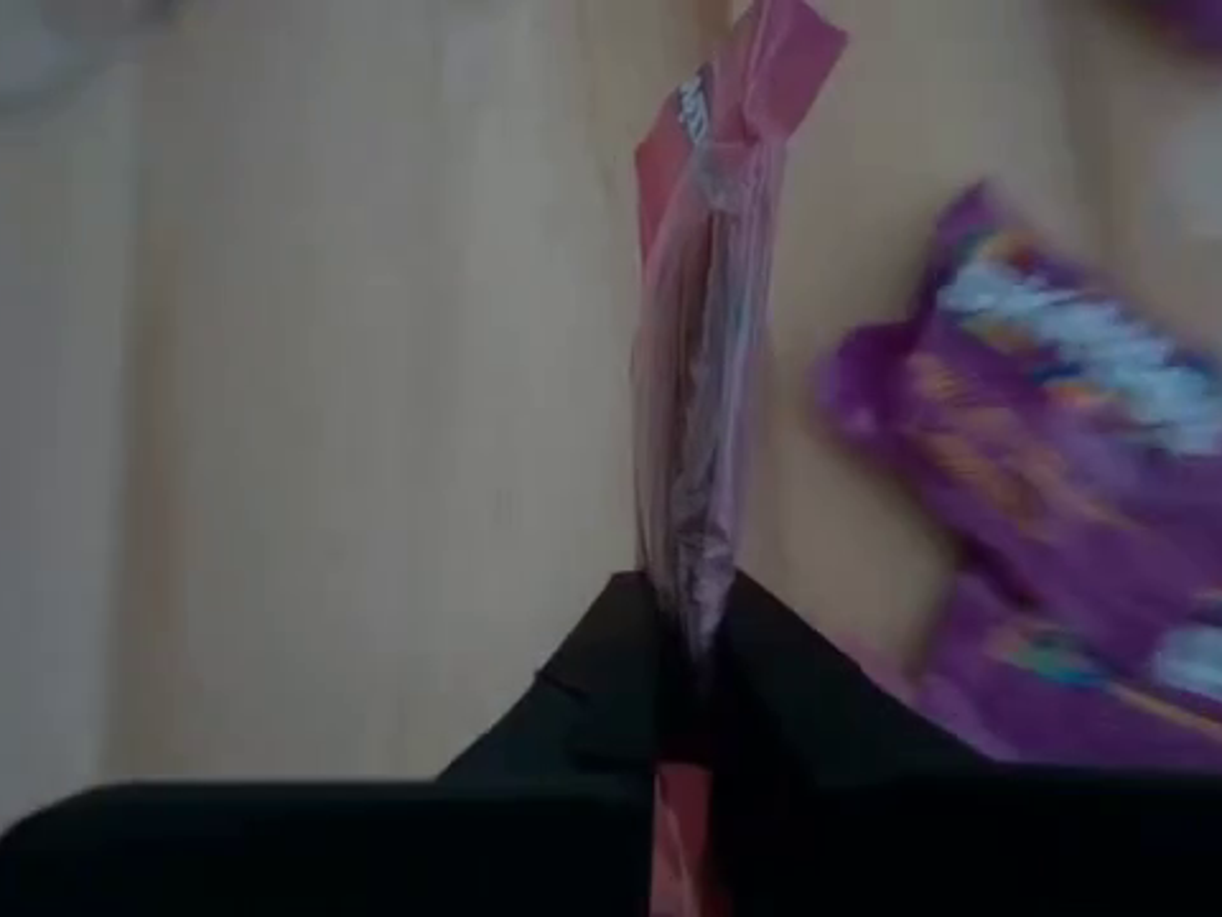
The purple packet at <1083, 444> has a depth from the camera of 158 mm.
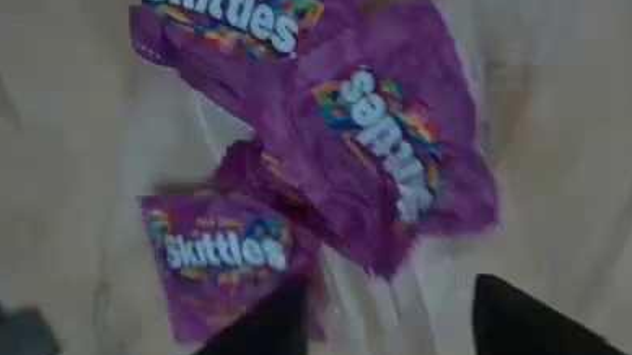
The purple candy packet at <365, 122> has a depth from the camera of 174 mm.
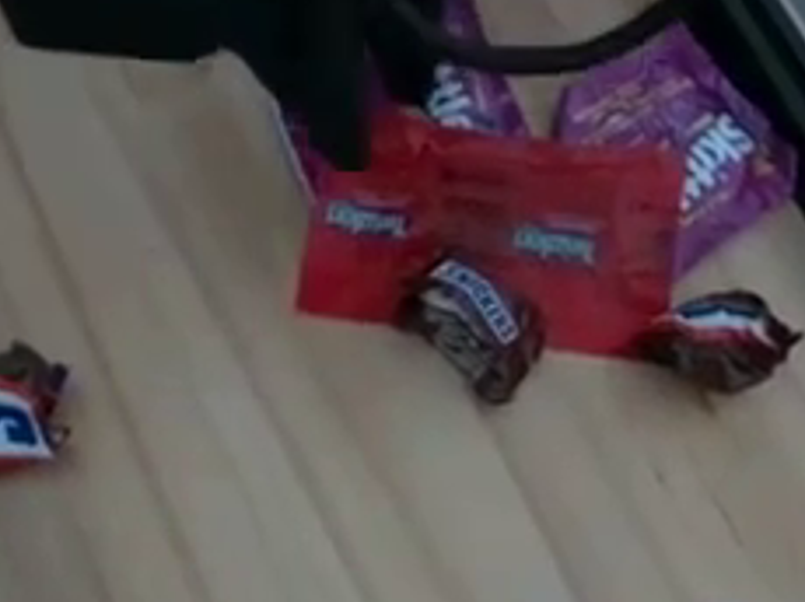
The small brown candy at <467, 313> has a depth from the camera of 318 mm.
